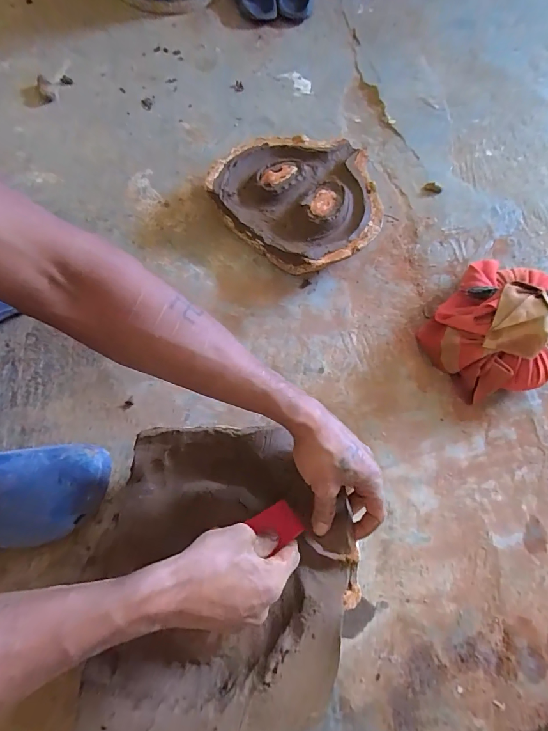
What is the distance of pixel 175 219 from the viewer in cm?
60.3

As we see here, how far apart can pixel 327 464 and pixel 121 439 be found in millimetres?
300

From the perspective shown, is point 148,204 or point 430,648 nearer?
point 430,648

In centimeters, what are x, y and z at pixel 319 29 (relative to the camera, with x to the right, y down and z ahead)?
(10.3, -75.2, 76.2)

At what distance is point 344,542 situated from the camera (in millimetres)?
386

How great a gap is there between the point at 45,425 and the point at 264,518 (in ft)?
1.06

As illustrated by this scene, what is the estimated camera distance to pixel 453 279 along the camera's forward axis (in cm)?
59.1

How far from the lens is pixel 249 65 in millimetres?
724

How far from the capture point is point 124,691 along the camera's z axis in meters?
0.37

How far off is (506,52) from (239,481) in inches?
39.15

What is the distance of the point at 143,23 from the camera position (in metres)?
0.77

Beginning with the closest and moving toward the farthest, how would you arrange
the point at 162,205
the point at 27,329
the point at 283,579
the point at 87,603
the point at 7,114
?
the point at 87,603, the point at 283,579, the point at 27,329, the point at 162,205, the point at 7,114

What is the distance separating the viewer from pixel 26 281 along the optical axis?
0.25 m

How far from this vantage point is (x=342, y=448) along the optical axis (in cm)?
35.7

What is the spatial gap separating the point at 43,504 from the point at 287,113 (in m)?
0.78

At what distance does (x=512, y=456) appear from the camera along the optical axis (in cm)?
50.6

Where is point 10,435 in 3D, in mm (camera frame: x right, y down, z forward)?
(-347, 89, 499)

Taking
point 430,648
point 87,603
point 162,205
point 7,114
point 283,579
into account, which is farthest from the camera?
point 7,114

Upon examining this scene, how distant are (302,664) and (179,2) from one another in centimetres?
114.9

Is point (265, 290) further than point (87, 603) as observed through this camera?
Yes

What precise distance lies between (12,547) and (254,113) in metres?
0.78

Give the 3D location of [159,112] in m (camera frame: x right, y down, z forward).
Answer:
(-0.225, -0.500, 0.689)

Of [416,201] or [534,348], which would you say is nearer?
[534,348]
